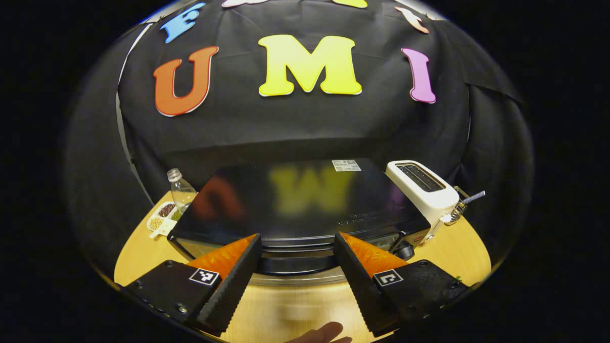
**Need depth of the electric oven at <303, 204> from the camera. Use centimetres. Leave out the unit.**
18.2

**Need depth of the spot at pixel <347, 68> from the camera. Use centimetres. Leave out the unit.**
41.5

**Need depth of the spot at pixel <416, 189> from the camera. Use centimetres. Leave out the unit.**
24.4

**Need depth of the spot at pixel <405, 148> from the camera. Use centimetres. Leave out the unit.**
53.5

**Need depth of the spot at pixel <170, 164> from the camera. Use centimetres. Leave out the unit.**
48.2

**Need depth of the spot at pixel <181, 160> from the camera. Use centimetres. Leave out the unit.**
48.0

